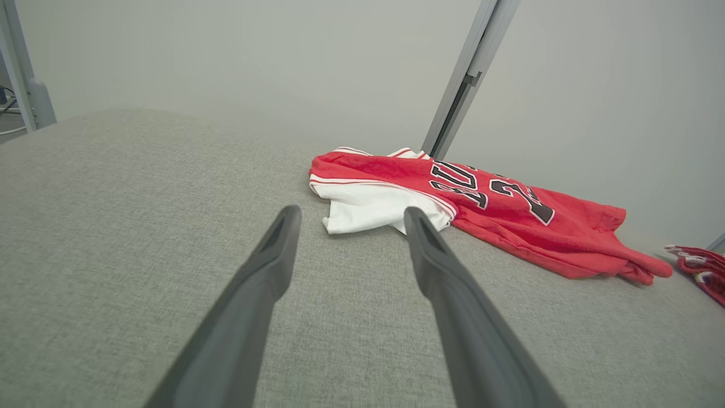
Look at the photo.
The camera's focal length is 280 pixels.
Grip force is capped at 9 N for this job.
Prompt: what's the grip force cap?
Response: 9 N

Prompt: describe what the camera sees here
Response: Two gripper fingers point across a grey textured surface toward a crumpled red and white jersey, with another red patterned cloth at the right edge and pale panels behind.

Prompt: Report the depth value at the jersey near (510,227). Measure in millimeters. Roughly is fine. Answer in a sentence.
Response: The estimated depth of the jersey near (510,227) from the camera is 298 mm.

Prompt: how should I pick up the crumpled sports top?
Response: Pinch a raised fold of the fabric and lift slowly so it doesn't drag or snag.

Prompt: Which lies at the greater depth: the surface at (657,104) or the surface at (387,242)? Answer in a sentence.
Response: Looking at the surface at (657,104) and the surface at (387,242), the one further back is the surface at (657,104).

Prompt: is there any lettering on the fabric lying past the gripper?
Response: Yes, there is.

